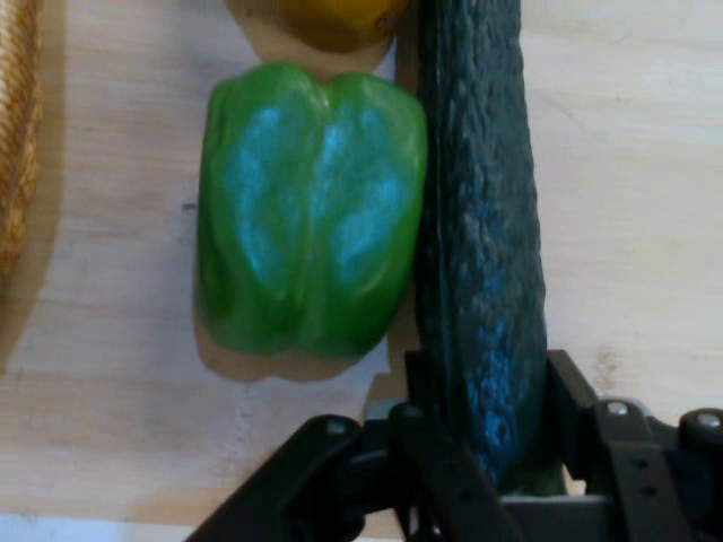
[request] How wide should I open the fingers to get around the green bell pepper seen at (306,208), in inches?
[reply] It's about 2.3 in across.
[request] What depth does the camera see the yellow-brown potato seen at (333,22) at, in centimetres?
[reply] Roughly 22.0 cm.
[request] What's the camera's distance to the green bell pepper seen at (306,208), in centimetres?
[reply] It's 17.8 cm away.
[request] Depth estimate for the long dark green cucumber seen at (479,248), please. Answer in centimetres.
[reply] Estimated at 16.9 cm.
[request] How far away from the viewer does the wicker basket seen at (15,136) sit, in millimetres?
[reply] I'd estimate 175 mm.
